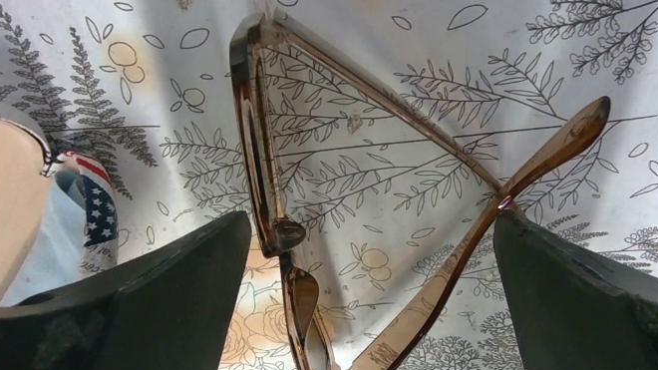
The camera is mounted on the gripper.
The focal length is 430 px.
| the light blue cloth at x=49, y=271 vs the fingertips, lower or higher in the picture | Lower. |
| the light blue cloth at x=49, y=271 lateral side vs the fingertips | Left. |
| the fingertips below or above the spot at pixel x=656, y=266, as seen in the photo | Above. |
